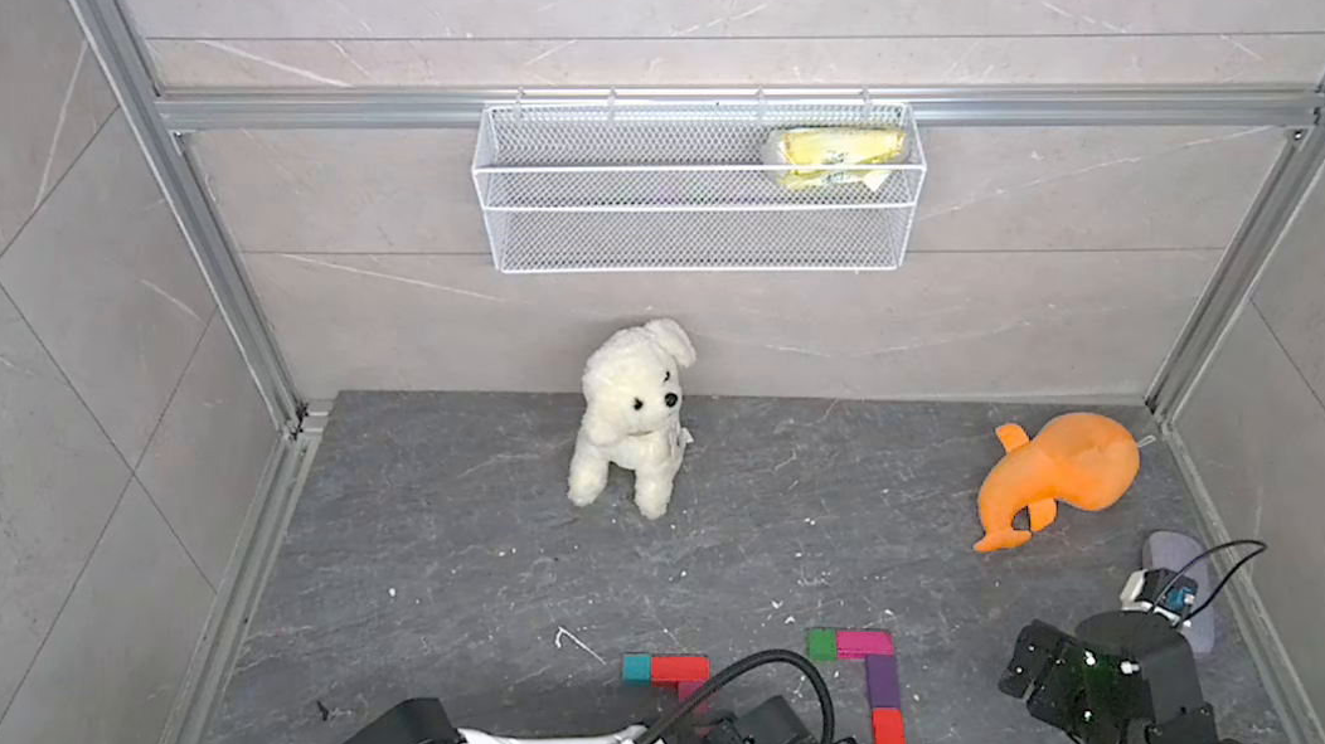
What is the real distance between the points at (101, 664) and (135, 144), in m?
0.524
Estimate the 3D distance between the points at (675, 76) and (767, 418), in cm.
45.5
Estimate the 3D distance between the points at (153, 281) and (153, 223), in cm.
6.8
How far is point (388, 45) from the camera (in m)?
0.905
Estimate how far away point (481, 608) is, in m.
1.033
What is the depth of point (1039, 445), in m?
1.106
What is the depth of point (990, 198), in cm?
103.4
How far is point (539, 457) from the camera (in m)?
1.181
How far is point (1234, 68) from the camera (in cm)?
92.2
